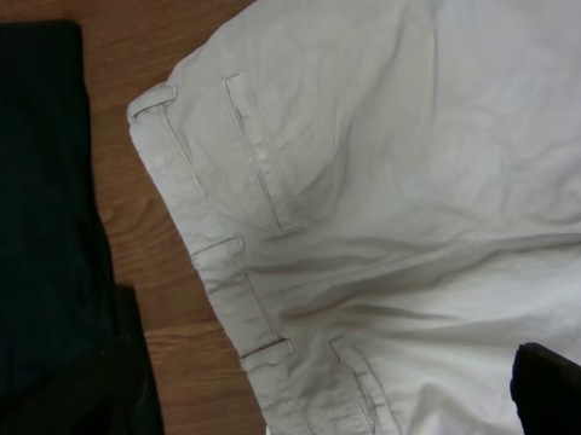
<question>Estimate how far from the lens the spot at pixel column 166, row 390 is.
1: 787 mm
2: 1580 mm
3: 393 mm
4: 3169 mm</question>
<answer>3</answer>
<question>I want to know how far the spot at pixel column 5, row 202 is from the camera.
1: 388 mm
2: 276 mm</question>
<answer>1</answer>
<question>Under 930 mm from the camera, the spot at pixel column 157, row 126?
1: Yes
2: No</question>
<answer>1</answer>
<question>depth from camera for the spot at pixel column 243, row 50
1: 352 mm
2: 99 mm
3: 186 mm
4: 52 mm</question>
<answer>1</answer>
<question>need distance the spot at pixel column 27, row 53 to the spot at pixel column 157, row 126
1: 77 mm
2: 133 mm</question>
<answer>2</answer>
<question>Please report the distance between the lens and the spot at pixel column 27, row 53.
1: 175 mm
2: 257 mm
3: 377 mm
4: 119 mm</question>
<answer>3</answer>
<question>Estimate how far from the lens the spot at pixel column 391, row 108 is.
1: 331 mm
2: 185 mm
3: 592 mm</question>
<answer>1</answer>
